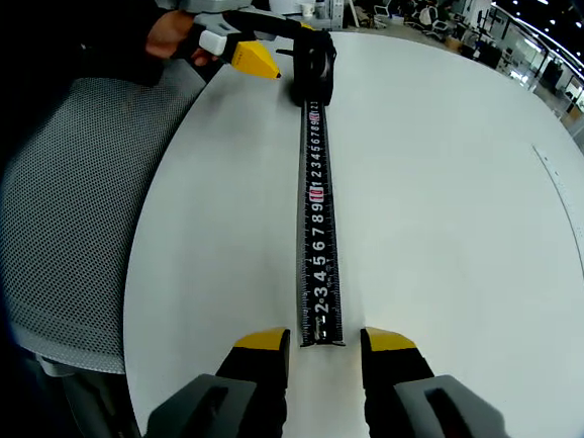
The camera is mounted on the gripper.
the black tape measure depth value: 11.9 cm
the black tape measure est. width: 2.3 cm
